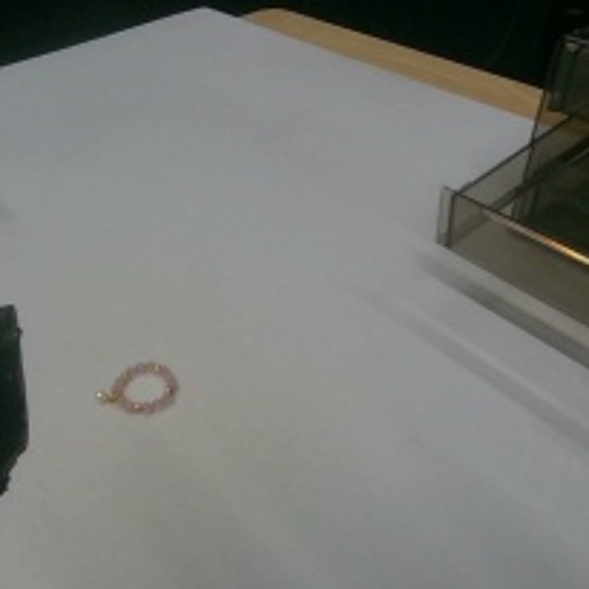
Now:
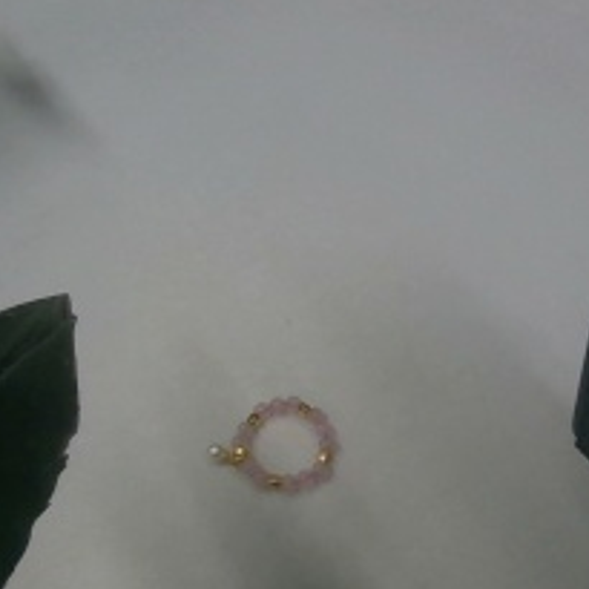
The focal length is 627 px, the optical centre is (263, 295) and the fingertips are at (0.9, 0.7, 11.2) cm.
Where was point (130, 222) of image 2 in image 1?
[34, 265]
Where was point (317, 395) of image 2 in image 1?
[167, 360]
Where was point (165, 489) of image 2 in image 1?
[68, 422]
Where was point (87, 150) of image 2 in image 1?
[1, 221]
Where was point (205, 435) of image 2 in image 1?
[93, 386]
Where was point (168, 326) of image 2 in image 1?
[65, 326]
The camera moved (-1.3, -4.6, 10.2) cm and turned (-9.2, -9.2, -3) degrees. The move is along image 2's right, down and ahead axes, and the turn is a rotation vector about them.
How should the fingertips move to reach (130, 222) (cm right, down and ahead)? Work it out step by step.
Match in image 1: (34, 265)
Lens distortion: small
With the camera's turn undone = (34, 265) rotated by (9.2, 9.2, 3) degrees = (144, 157)
Parallax in y = 157 − 222 = -65 px
Pixels from centre = 157 − 295 = -138 px
Depth = (focal length × move down − pixels from centre × move ahead) ÷ parallax = (627 × (-4.6) − (-138) × 10.2) ÷ (-65) = (-2884.2 − (-1407.6)) ÷ (-65) = -1476.6 ÷ (-65) = 22.7 cm
Right of the camera = (x − centre x) × depth ÷ focal length = (130 − 263) × 22.7 ÷ 627 = -4.8 cm
Down from the camera = (y − centre y) × depth ÷ focal length = (222 − 295) × 22.7 ÷ 627 = -2.6 cm
Offset = (right, down, depth) − fingertips = (-4.8, -2.6, 22.7) − (0.9, 0.7, 11.2) = (-5.7, -3.3, 11.5) cm
Is that point where the fingertips would close? no
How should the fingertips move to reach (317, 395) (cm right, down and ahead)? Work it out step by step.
Match in image 1: (167, 360)
Lens distortion: small
With the camera's turn undone = (167, 360) rotated by (9.2, 9.2, 3) degrees = (268, 256)
Parallax in y = 256 − 395 = -139 px
Pixels from centre = 256 − 295 = -39 px
Depth = (focal length × move down − pixels from centre × move ahead) ÷ parallax = (627 × (-4.6) − (-39) × 10.2) ÷ (-139) = (-2884.2 − (-397.8)) ÷ (-139) = -2486.4 ÷ (-139) = 17.9 cm
Right of the camera = (x − centre x) × depth ÷ focal length = (317 − 263) × 17.9 ÷ 627 = 1.5 cm
Down from the camera = (y − centre y) × depth ÷ focal length = (395 − 295) × 17.9 ÷ 627 = 2.9 cm
Offset = (right, down, depth) − fingertips = (1.5, 2.9, 17.9) − (0.9, 0.7, 11.2) = (0.6, 2.2, 6.7) cm
Is that point where the fingertips would close? no
